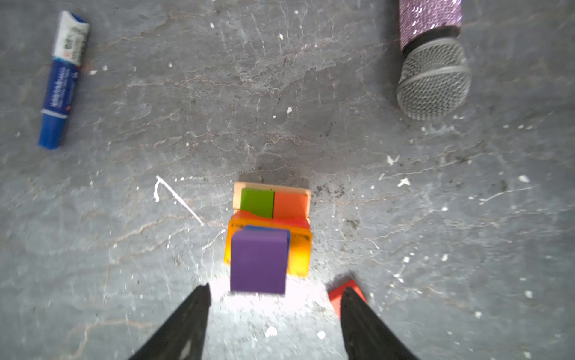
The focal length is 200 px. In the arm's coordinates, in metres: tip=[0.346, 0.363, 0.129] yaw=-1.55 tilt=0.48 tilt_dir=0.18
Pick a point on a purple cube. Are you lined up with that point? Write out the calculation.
Purple cube: at (258, 262)
Where the gripper would land: (274, 284)
Error right in the picture ≈ -0.008 m
Error up in the picture ≈ 0.010 m
Picture right, in the arm's axes = (cos(yaw), sin(yaw)) = (cos(-1.55), sin(-1.55)) = (0.021, -1.000)
Picture up, in the arm's axes = (-sin(yaw), cos(yaw)) = (1.000, 0.021)
Move = error right × picture right + error up × picture up = -0.008 × (0.021, -1.000) + 0.010 × (1.000, 0.021) = (0.010, 0.008) m
Goal = tip + move = (0.346, 0.363) + (0.010, 0.008) = (0.356, 0.371) m
Distance to move = √(0.010² + 0.008²) = 0.013 m
Lined up (within 0.02 m)? 0.013 < 0.02, so yes
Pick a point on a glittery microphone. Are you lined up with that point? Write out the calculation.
Glittery microphone: at (432, 68)
Where the gripper would land: (274, 284)
Error right in the picture ≈ 0.117 m
Error up in the picture ≈ 0.130 m
Picture right, in the arm's axes = (cos(yaw), sin(yaw)) = (cos(-1.55), sin(-1.55)) = (0.021, -1.000)
Picture up, in the arm's axes = (-sin(yaw), cos(yaw)) = (1.000, 0.021)
Move = error right × picture right + error up × picture up = 0.117 × (0.021, -1.000) + 0.130 × (1.000, 0.021) = (0.132, -0.114) m
Goal = tip + move = (0.346, 0.363) + (0.132, -0.114) = (0.478, 0.249) m
Distance to move = √(0.132² + (-0.114)²) = 0.174 m
Lined up (within 0.02 m)? 0.174 ≥ 0.02, so no
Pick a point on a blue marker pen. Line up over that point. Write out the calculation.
Blue marker pen: at (60, 84)
Where the gripper would land: (274, 284)
Error right in the picture ≈ -0.222 m
Error up in the picture ≈ 0.143 m
Picture right, in the arm's axes = (cos(yaw), sin(yaw)) = (cos(-1.55), sin(-1.55)) = (0.021, -1.000)
Picture up, in the arm's axes = (-sin(yaw), cos(yaw)) = (1.000, 0.021)
Move = error right × picture right + error up × picture up = -0.222 × (0.021, -1.000) + 0.143 × (1.000, 0.021) = (0.138, 0.225) m
Goal = tip + move = (0.346, 0.363) + (0.138, 0.225) = (0.484, 0.588) m
Distance to move = √(0.138² + 0.225²) = 0.264 m
Lined up before the move (within 0.02 m)? 0.264 ≥ 0.02, so no
